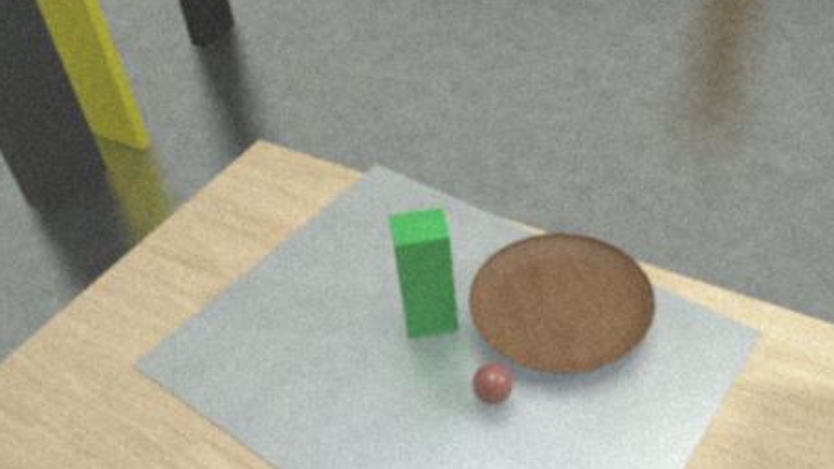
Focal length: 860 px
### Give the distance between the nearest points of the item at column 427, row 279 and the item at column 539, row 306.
13 mm

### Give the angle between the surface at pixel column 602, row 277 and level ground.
2°

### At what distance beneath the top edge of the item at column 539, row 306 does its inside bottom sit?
16 mm

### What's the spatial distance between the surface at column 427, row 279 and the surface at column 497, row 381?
121 mm

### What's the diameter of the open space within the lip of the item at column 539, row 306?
194 mm

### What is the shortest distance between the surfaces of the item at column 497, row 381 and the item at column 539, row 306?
14 mm

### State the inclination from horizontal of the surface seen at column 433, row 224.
0°

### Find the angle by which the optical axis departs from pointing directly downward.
47°

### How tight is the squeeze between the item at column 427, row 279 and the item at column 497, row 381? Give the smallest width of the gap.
71 mm

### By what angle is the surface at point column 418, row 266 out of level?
90°

